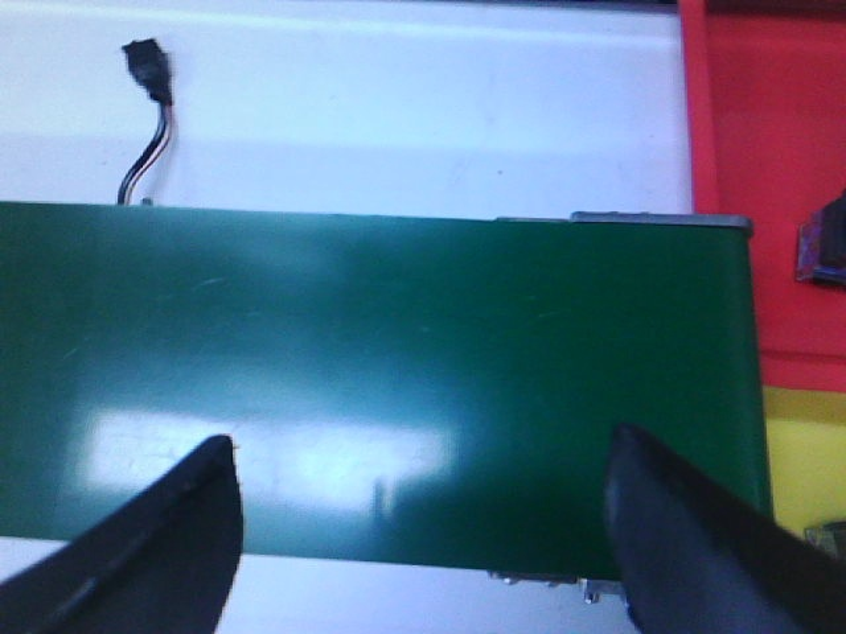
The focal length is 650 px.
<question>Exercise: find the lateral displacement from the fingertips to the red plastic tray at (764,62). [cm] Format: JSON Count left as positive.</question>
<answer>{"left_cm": -19.6}</answer>
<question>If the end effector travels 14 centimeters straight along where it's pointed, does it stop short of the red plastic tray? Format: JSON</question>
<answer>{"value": true}</answer>
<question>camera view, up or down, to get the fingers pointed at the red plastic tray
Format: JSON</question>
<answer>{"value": "up"}</answer>
